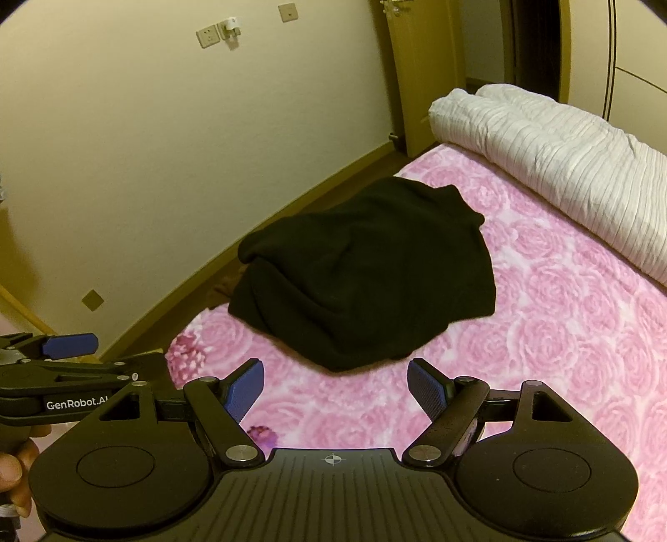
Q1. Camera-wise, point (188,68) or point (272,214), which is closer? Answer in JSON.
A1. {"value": "point (188,68)"}

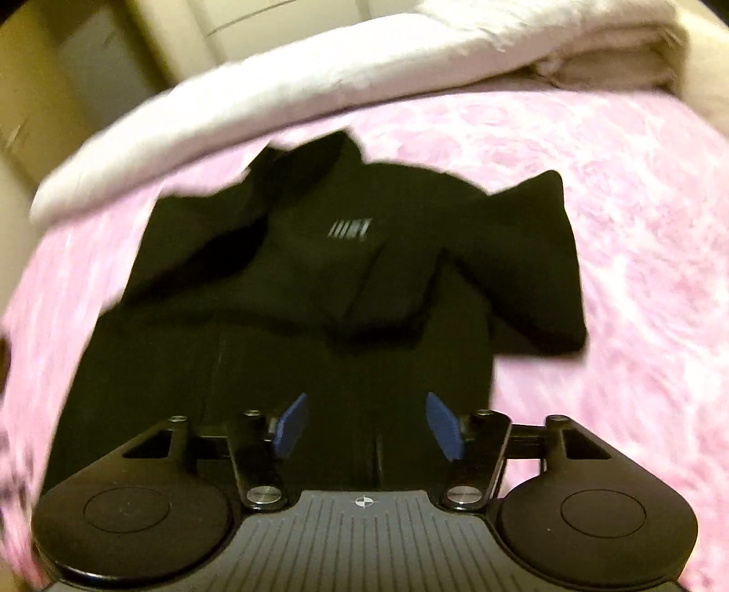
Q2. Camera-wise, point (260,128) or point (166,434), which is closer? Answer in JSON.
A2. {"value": "point (166,434)"}

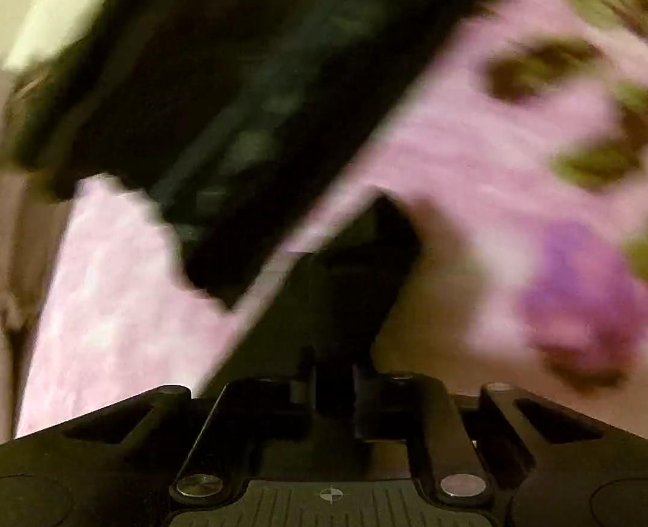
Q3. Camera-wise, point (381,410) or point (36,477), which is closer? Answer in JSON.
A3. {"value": "point (36,477)"}

